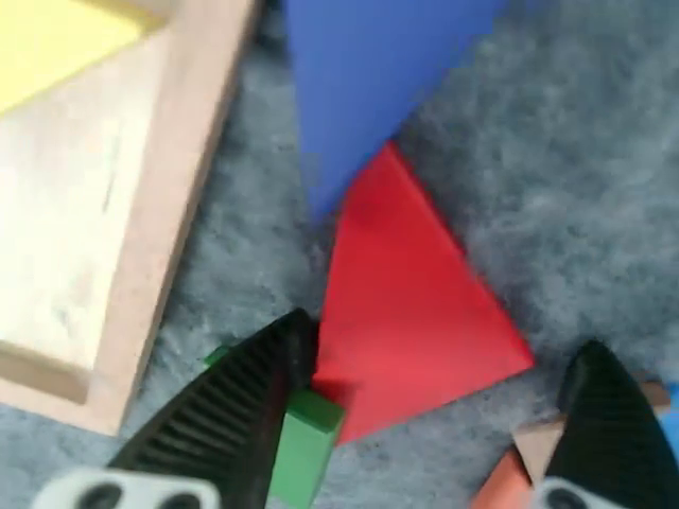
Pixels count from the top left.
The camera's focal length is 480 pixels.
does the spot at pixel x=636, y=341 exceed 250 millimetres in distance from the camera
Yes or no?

No.

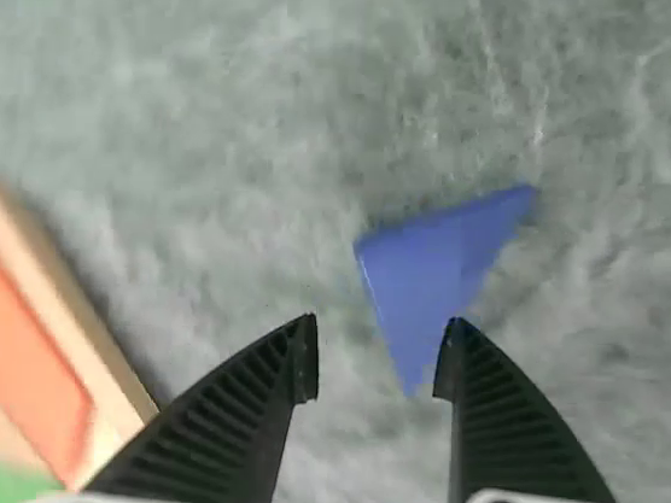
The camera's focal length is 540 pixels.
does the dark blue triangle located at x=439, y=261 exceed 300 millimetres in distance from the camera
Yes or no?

No.

